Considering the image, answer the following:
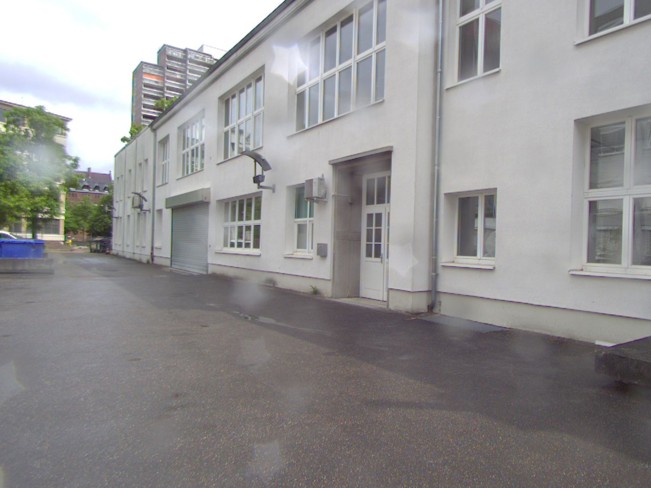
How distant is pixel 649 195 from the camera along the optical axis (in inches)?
261

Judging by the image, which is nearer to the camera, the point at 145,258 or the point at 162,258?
the point at 162,258

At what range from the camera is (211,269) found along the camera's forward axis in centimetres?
2021

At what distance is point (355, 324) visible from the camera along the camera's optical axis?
12256 millimetres

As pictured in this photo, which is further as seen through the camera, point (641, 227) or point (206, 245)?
point (206, 245)

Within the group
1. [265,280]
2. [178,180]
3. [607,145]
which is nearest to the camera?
[607,145]

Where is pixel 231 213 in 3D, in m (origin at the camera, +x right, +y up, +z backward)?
(-4.33, 1.37, -21.30)

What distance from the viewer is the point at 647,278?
6.29 meters

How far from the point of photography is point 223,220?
65.8ft

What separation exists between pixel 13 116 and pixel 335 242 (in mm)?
51235

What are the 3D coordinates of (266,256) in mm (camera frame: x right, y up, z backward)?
(-2011, -417, -15528)

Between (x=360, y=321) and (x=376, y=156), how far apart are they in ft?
14.1

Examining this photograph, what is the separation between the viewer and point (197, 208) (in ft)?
72.0

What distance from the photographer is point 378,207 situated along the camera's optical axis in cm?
1181

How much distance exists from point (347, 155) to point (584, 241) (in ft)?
19.1

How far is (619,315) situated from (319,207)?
7.84 metres

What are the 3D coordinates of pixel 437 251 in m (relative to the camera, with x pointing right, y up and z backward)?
(2.39, -0.15, -9.69)

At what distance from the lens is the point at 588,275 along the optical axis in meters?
7.01

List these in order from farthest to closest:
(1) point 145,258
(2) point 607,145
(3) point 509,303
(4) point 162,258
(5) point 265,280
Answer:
(1) point 145,258
(4) point 162,258
(5) point 265,280
(2) point 607,145
(3) point 509,303

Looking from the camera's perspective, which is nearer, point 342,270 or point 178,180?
point 342,270

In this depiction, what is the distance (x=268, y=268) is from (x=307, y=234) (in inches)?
90.8

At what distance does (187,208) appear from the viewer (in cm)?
2328

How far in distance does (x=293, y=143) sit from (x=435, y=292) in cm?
665
